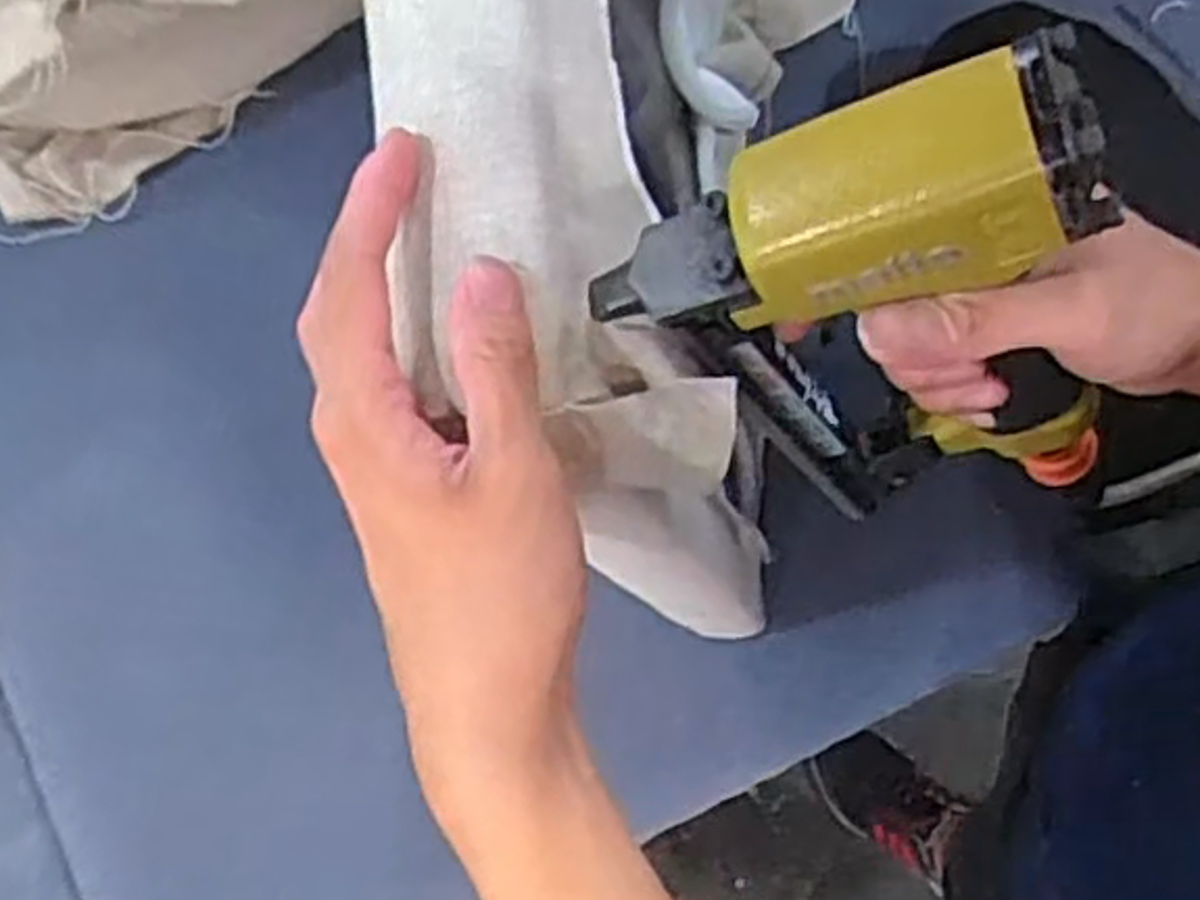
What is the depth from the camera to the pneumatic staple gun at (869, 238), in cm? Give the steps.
Edges: (651, 224), (1117, 221)
Physical size across the view ≈ 14.6 cm
Size in the image = sqrt((1117 - 651)^2 + (224 - 221)^2) = 466 px
Focal length ≈ 1320 px
Distance from the camera = focal length * physical size / size in the image = 1320 * 14.6 / 466 = 41.4 cm
